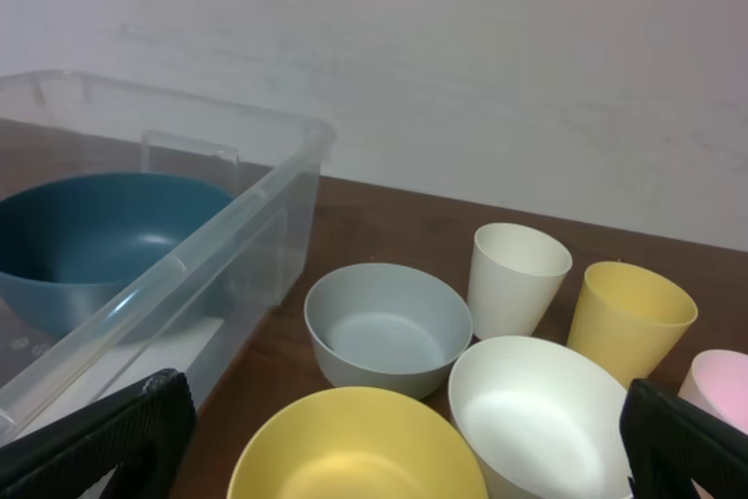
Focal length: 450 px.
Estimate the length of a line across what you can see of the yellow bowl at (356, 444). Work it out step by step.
Actual span ≈ 10.8 cm
Edges: (250, 442), (464, 442)
Span in pixels = 464 - 250 = 214 px
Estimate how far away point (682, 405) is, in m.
0.078
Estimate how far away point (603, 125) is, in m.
0.551
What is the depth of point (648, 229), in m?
0.612
